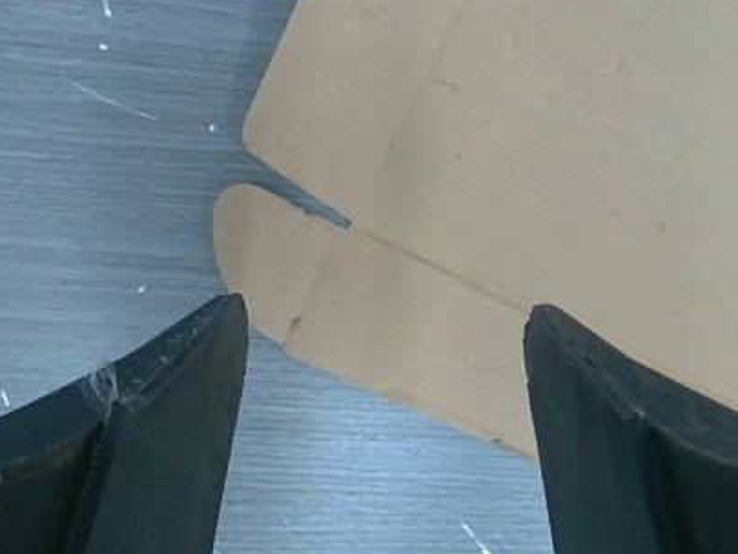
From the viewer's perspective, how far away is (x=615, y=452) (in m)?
0.090

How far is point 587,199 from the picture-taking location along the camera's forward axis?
11.67 inches

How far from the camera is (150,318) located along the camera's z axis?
0.984 feet

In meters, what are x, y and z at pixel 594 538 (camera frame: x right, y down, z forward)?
(0.031, 0.036, 0.100)

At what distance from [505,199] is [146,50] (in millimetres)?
163

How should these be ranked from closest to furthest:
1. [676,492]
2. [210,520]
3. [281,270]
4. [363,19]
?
[676,492], [210,520], [363,19], [281,270]

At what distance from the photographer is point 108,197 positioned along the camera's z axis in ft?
0.972

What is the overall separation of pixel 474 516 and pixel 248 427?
105 mm

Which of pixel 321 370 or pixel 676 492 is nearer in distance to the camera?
pixel 676 492

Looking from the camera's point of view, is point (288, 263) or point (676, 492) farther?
point (288, 263)

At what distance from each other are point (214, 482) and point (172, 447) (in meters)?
0.026

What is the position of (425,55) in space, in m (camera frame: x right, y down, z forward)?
(0.023, -0.090, 0.284)

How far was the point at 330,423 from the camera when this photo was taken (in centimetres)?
30.9

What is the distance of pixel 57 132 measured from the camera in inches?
11.54

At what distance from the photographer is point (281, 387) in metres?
0.306

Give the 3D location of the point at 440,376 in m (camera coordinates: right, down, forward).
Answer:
(0.031, 0.042, 0.311)

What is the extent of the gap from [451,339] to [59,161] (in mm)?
180

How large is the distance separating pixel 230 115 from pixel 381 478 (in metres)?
0.167

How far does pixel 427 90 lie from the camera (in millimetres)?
286

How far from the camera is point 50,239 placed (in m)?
0.295

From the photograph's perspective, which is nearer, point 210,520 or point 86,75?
point 210,520

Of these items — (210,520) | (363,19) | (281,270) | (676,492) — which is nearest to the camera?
(676,492)

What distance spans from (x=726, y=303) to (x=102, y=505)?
0.959 feet
